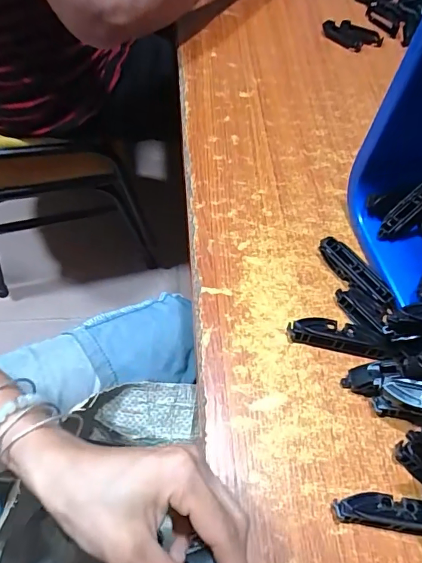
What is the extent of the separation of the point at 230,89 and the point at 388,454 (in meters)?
0.405

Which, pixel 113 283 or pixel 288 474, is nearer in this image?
pixel 288 474

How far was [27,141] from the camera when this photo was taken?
70.6cm

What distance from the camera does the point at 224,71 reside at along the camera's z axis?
526 mm

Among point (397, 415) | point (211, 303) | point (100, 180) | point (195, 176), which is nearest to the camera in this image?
point (397, 415)

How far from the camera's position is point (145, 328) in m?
0.537

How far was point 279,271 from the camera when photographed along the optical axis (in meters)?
0.394

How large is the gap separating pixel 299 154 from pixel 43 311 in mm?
762

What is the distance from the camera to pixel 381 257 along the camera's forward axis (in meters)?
0.400

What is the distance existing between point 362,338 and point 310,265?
0.083 m

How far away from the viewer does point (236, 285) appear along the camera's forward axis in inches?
15.11

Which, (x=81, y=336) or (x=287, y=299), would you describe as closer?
(x=287, y=299)

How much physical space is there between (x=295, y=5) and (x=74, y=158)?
40.1cm

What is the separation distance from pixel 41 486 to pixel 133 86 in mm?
667

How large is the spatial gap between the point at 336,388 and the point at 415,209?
0.563 feet

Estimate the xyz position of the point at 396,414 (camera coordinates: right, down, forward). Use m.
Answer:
(0.134, 0.097, 0.321)

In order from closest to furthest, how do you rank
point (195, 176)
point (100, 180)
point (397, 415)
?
point (397, 415) → point (195, 176) → point (100, 180)

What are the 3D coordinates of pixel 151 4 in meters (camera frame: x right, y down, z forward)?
(-0.062, -0.286, 0.471)

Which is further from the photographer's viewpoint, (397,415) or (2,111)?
(2,111)

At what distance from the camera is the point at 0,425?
0.264 m

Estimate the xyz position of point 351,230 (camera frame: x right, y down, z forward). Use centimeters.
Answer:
(13.3, -4.8, 42.6)

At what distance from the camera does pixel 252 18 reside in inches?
23.18

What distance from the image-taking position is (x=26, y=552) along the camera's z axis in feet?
1.446
